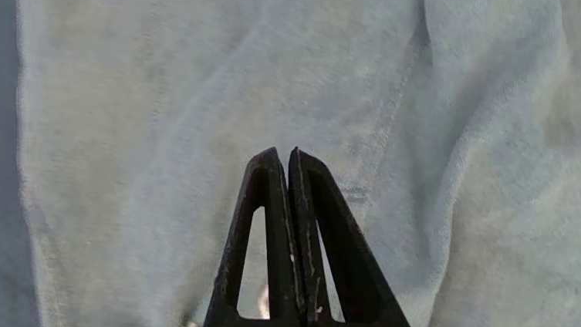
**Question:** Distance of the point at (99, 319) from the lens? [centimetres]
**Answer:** About 29.4 cm.

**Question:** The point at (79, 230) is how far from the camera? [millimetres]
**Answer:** About 296 mm from the camera.

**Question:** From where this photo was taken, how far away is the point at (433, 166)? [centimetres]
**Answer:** 27.5 cm from the camera.

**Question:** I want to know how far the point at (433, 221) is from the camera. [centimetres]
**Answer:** About 26.8 cm.

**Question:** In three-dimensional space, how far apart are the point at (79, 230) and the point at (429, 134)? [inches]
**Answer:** Roughly 8.4 in.

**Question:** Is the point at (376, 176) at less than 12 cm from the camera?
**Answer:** nope

